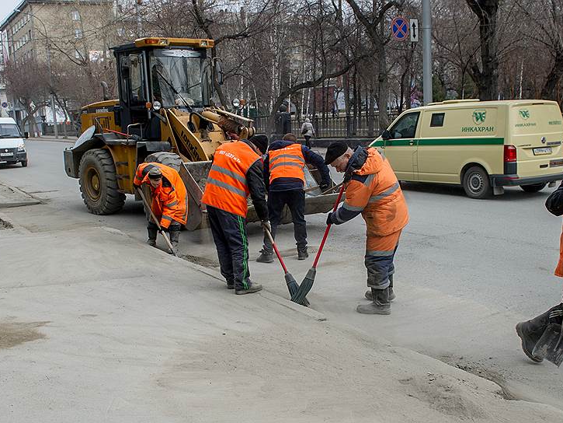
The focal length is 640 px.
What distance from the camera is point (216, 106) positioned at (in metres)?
12.5

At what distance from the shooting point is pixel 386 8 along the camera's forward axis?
950 inches

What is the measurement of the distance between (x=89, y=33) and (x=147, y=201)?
164ft

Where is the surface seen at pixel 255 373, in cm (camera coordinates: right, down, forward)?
(-17, 107, 425)

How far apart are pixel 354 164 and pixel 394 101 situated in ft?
185

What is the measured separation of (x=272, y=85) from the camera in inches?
1624

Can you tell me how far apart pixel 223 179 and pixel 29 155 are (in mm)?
30127

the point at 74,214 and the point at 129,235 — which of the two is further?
the point at 74,214

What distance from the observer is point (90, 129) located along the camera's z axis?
13.4m

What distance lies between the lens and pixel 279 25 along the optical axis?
2853cm

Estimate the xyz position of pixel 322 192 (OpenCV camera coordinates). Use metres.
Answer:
(0.65, -0.30, 10.13)

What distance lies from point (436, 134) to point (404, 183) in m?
2.36

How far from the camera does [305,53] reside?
3371cm

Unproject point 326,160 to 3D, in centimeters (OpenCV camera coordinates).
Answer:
(43, -48, 608)

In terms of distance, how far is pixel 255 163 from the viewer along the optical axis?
6574 mm

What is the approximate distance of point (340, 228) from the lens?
34.6 ft

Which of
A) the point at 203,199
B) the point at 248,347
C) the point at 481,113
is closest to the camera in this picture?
the point at 248,347

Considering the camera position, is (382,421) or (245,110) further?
(245,110)

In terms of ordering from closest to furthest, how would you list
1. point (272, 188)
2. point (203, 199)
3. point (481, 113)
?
1. point (203, 199)
2. point (272, 188)
3. point (481, 113)

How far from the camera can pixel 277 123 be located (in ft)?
105

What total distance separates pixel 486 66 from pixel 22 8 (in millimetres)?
74546

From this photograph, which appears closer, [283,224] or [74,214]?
[283,224]

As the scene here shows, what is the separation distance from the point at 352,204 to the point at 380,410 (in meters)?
2.47
